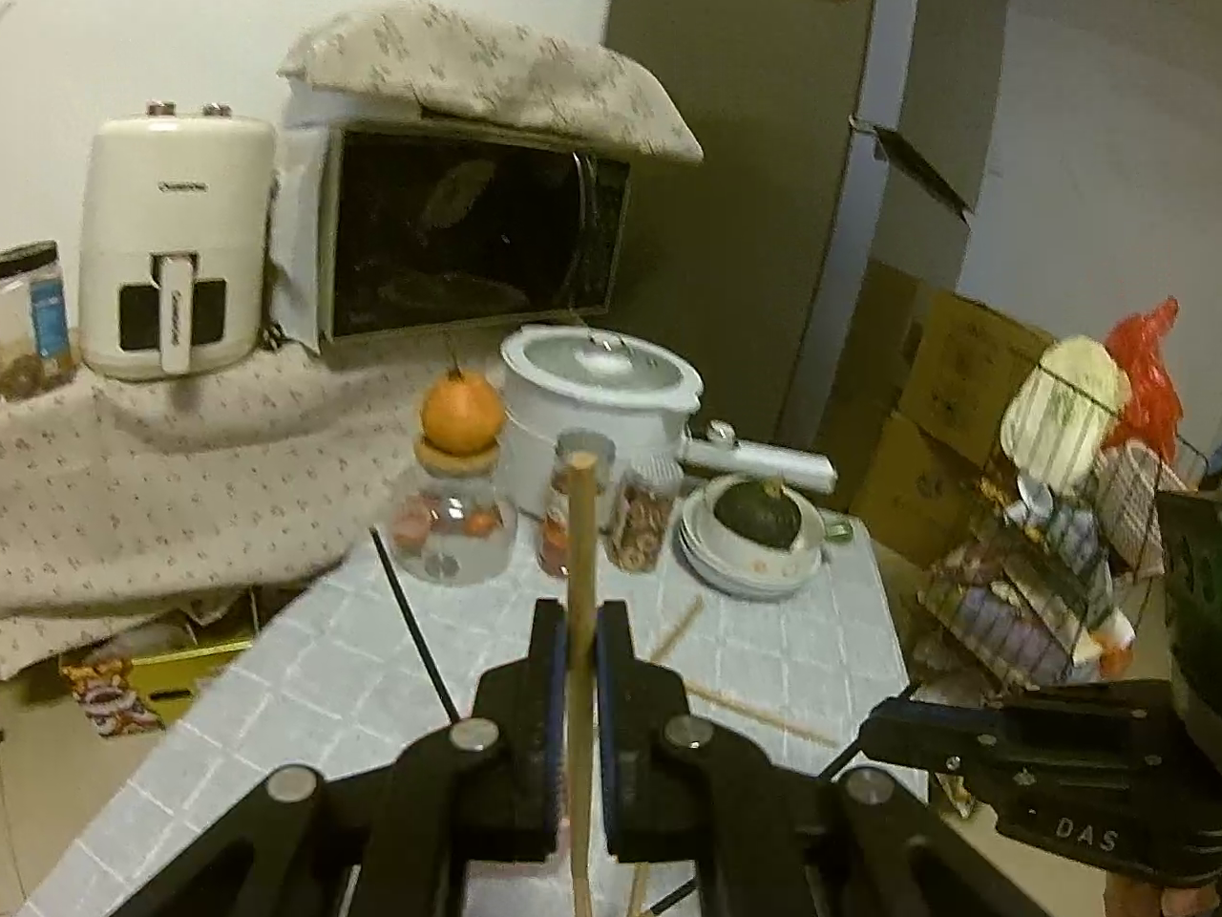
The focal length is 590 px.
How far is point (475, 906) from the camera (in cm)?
29.7
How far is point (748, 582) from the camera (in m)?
0.594
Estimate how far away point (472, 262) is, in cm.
67.9
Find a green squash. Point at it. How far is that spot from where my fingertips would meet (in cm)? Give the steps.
Where the fingertips would meet: at (577, 625), depth ≈ 13.1 cm
Green squash: at (755, 510), depth ≈ 60.0 cm
Ahead = object depth − fingertip depth = 60.0 − 13.1 = 46.9 cm
Right of the fingertips ≈ 18.6 cm
Down from the fingertips ≈ 0.6 cm
Straight-line distance = √(ahead² + right² + down²) = √(46.9² + 18.6² + 0.6²) = 50.5 cm
